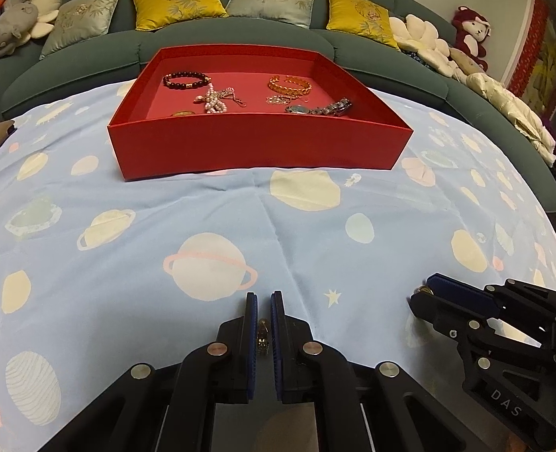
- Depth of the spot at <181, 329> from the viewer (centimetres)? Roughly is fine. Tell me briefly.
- 11cm.
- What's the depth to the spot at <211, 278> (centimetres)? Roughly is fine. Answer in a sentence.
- That's 13cm.
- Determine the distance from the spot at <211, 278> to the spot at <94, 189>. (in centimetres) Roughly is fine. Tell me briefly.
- Roughly 12cm.
